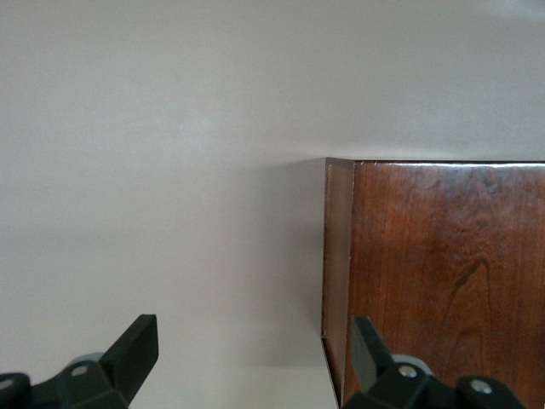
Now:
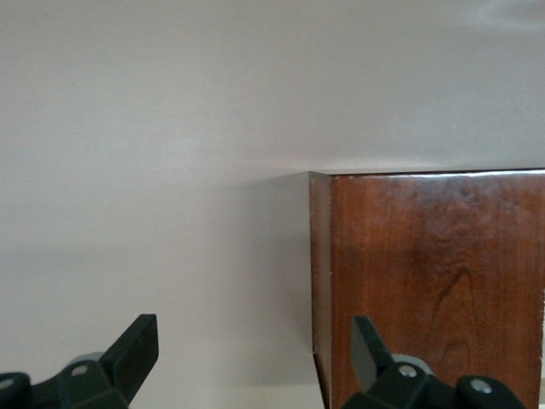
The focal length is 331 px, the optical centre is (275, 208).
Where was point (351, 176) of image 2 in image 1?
[376, 163]
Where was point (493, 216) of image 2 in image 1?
[515, 207]
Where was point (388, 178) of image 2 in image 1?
[412, 166]
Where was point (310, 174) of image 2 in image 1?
[327, 160]
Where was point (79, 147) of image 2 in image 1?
[96, 125]
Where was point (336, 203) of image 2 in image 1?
[359, 188]
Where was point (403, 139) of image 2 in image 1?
[421, 128]
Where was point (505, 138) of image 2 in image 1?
[525, 131]
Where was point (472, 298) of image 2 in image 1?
[488, 288]
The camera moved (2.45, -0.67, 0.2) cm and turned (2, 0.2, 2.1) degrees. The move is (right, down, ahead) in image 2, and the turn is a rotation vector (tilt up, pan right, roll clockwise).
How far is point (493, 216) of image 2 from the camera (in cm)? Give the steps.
In image 1: (515, 207)
Lens distortion: small
Without the rotation = (515, 207) rotated by (-2, -0.2, -2.1) degrees = (513, 210)
Shift in x = 513 - 493 = 20 px
Pixels from centre = 513 - 275 = 238 px
Depth = (focal length * move right - pixels from centre * move ahead) / shift = (331 * 2.45 - 238 * 0.2) / 20 = (810.95 - 47.6) / 20 = 763.35 / 20 = 38.2 cm
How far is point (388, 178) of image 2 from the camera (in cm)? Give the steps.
In image 1: (412, 166)
Lens distortion: small
Without the rotation = (412, 166) rotated by (-2, -0.2, -2.1) degrees = (409, 173)
Shift in x = 409 - 388 = 21 px
Pixels from centre = 409 - 275 = 134 px
Depth = (focal length * move right - pixels from centre * move ahead) / shift = (331 * 2.45 - 134 * 0.2) / 21 = (810.95 - 26.8) / 21 = 784.15 / 21 = 37.3 cm
